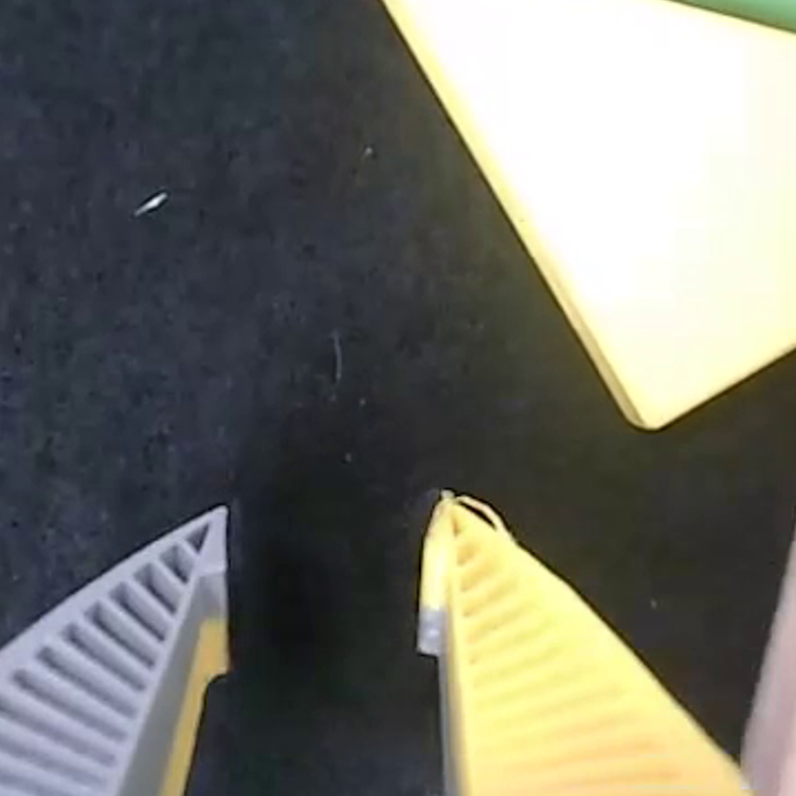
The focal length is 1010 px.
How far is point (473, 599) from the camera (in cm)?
10.4
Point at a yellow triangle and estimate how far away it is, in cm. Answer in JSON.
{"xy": [686, 165], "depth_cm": 11.6}
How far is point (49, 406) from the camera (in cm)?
13.0
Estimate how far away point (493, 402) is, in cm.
12.8
